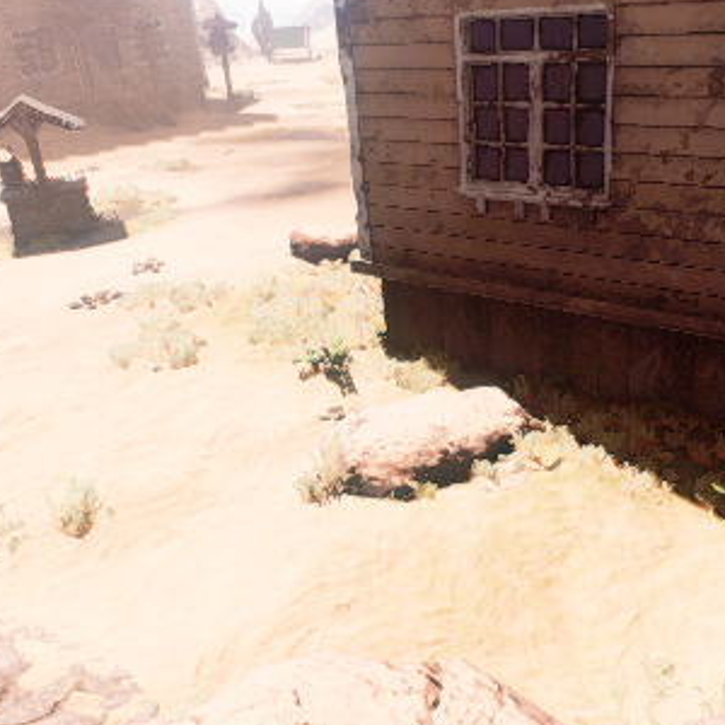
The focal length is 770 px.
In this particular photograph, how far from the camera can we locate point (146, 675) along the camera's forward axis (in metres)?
4.64

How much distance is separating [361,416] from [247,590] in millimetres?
2182

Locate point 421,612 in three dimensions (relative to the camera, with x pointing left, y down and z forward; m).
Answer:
(-0.39, 1.54, 4.84)

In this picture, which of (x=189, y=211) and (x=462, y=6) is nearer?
(x=462, y=6)

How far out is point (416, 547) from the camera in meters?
5.43

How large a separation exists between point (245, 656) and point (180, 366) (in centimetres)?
439

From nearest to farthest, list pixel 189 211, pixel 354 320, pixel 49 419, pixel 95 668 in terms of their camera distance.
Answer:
pixel 95 668 → pixel 49 419 → pixel 354 320 → pixel 189 211

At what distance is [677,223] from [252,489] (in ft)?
13.0

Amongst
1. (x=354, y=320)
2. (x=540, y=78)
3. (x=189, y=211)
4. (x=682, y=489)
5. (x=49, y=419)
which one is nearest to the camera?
(x=682, y=489)

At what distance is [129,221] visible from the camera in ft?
48.9

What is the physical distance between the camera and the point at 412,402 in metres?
6.96

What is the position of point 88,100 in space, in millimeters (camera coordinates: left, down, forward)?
(9281, -9068, 27199)

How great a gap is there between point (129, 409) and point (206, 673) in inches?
146

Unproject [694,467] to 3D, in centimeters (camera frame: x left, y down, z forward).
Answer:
(-260, 81, 583)

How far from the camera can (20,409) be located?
8.10m

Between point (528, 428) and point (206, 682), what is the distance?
3201mm

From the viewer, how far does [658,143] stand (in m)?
5.63

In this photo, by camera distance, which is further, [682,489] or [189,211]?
[189,211]

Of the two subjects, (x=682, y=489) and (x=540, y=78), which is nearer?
(x=682, y=489)

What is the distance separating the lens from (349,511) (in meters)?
5.89

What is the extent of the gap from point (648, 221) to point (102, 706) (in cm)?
495

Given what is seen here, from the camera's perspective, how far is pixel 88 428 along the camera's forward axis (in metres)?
7.55

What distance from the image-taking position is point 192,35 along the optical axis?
29654mm
